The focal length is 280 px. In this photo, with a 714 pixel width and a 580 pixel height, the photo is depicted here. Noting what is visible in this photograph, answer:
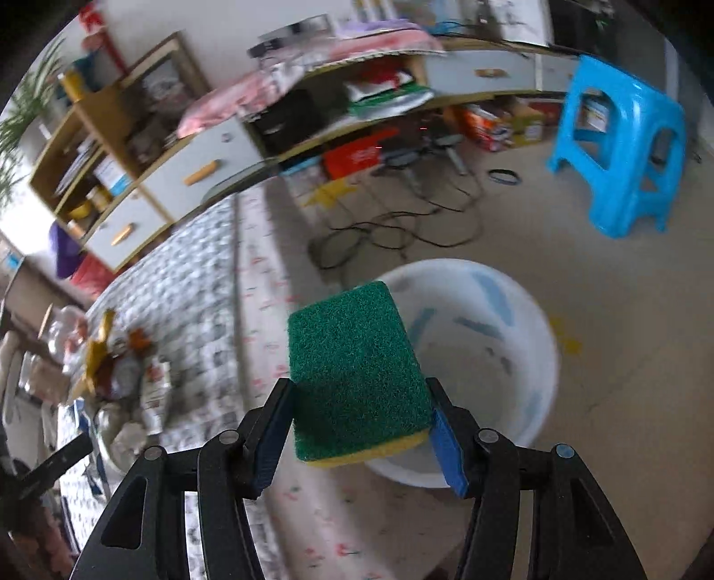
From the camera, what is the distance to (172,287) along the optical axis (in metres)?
0.34

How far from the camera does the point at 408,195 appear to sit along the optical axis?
0.74m

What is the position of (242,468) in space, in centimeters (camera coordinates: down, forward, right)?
(4.3, 6.2, -3.2)

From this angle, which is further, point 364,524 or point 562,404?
point 562,404

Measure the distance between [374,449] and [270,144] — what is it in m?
0.84

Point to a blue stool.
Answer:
(620, 147)

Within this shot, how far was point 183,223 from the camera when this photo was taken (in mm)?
766

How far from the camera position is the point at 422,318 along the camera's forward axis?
12.16 inches

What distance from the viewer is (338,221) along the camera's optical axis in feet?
2.52

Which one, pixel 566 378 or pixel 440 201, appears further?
pixel 440 201

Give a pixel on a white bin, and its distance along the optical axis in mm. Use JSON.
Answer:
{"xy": [491, 357], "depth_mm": 317}

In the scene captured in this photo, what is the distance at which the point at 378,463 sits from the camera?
0.18 metres

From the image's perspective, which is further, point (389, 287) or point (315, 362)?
point (389, 287)

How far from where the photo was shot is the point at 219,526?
0.129ft

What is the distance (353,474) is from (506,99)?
4.102 ft

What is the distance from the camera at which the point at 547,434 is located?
1.230 feet

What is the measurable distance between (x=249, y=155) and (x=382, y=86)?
45.3cm

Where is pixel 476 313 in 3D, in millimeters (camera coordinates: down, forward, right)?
(0, 270, 123)

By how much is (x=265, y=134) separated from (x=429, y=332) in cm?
71.9
